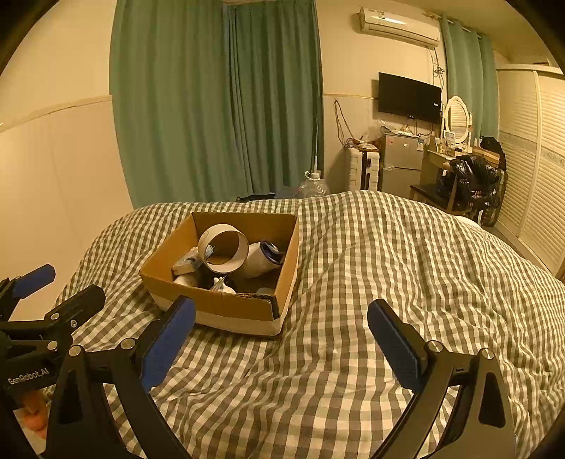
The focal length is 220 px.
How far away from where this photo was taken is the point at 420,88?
1531 millimetres

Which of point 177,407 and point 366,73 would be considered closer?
point 177,407

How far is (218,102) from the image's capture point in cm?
173.7

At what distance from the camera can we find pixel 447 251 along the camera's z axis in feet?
1.146

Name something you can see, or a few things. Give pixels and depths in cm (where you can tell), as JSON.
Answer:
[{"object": "wide cardboard tape ring", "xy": [223, 252]}, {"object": "open cardboard box", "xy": [226, 305], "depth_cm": 26.3}, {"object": "grey-and-white checked bedcover", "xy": [371, 282], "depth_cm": 30.8}, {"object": "dark cap", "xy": [271, 252], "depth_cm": 34.3}]

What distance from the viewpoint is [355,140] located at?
1846mm

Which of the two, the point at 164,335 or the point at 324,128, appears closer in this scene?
the point at 164,335

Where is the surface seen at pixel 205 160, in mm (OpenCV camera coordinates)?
(-621, -620, 1607)

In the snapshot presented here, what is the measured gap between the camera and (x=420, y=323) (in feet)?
0.787

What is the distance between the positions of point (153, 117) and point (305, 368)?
4.454 feet

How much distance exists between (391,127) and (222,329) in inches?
89.35

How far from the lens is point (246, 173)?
2377 mm

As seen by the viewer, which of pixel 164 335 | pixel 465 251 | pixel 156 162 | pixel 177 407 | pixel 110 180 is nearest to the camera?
pixel 164 335

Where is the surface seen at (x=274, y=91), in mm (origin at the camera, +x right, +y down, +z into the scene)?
(-78, -1540, 1939)

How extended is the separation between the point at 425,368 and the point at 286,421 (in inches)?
5.41

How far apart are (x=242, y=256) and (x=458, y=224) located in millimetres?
488

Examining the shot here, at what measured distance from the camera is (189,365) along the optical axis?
25.4 cm

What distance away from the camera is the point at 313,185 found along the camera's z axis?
171.5cm
